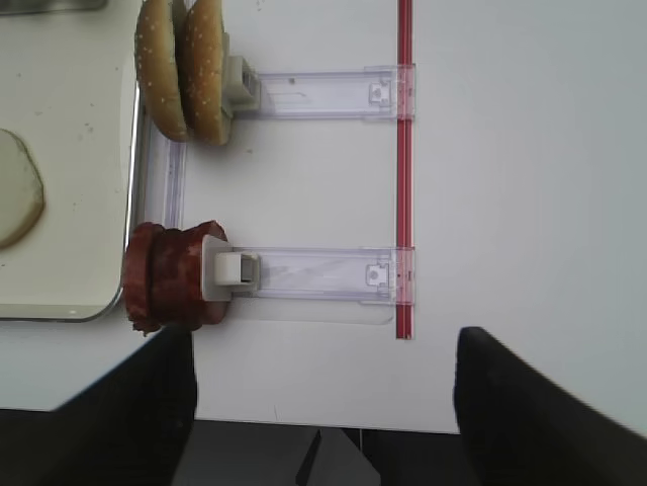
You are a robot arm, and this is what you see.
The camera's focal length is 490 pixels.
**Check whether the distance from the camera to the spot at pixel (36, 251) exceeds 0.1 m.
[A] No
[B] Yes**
B

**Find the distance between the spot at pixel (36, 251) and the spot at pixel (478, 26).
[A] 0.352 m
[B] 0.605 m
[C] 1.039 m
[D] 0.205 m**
A

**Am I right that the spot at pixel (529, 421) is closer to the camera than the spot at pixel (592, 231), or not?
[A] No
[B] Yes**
B

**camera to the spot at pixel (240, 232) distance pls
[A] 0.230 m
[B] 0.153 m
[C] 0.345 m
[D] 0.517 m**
C

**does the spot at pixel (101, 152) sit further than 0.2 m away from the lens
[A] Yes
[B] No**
A

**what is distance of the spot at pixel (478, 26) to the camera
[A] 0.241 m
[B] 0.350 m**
B

